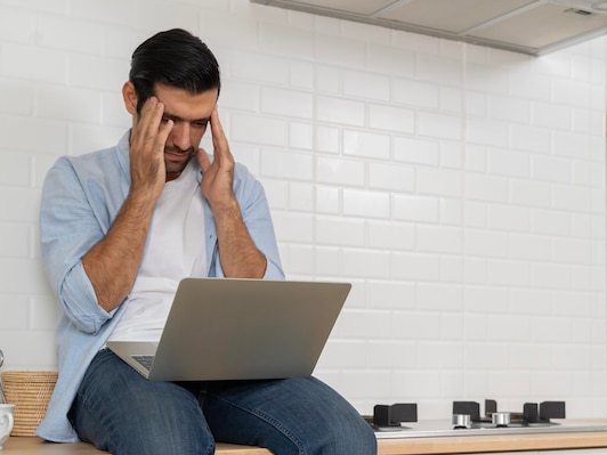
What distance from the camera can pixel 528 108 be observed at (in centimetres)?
378

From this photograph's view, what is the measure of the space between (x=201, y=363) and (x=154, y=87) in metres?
0.71

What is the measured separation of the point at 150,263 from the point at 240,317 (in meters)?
0.47

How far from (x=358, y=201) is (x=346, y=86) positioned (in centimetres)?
37

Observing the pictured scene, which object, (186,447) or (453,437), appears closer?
(186,447)

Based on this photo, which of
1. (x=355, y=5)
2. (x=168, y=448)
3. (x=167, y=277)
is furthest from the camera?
(x=355, y=5)

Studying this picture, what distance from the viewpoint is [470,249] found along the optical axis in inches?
142

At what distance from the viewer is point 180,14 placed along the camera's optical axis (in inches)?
122

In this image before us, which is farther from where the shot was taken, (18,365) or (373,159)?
(373,159)

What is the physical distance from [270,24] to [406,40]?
517 mm

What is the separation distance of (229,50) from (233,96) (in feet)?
0.45

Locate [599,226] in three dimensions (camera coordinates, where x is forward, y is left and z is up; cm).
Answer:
(391, -109, 0)

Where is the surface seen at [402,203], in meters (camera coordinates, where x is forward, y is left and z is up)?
(3.47, -0.32, 0.08)

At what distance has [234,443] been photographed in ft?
8.06

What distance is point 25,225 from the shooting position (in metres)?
2.81

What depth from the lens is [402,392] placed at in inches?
134

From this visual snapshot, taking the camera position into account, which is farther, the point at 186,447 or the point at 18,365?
the point at 18,365

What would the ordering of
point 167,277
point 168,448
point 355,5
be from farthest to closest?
point 355,5
point 167,277
point 168,448

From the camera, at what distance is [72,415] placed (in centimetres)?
246

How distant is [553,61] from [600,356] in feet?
3.58

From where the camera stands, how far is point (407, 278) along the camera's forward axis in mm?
3462

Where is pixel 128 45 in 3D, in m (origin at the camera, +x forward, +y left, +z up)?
(3.00, 0.49, 0.51)

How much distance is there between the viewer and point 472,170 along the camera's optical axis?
11.9 feet
